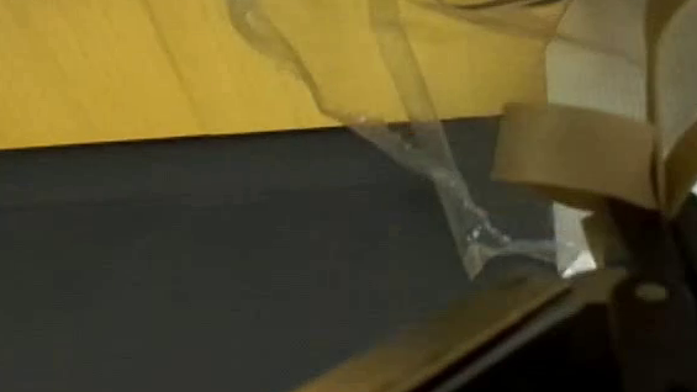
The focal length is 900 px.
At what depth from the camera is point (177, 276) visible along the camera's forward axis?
0.587m

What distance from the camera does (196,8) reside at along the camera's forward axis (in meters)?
0.494

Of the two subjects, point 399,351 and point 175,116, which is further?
point 175,116

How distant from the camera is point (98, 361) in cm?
56.1

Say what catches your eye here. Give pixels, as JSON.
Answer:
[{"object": "looped tan band", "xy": [580, 151]}]

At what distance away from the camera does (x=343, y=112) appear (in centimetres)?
55.1

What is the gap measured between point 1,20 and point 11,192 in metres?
0.156

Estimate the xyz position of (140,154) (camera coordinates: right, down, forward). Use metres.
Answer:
(-0.129, -0.027, 0.606)

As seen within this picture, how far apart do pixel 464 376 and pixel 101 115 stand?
495 mm

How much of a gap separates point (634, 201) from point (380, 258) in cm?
41.9

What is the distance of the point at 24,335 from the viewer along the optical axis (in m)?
0.580

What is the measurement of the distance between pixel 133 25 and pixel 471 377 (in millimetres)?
436

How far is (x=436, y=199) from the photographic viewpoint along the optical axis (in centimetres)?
58.7

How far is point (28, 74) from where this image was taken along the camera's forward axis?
1.795ft

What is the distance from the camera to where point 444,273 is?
55.7 centimetres

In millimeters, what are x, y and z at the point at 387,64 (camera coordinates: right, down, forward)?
(22, -73, 500)

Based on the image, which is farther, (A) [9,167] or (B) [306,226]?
(A) [9,167]

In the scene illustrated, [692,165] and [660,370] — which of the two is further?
[692,165]
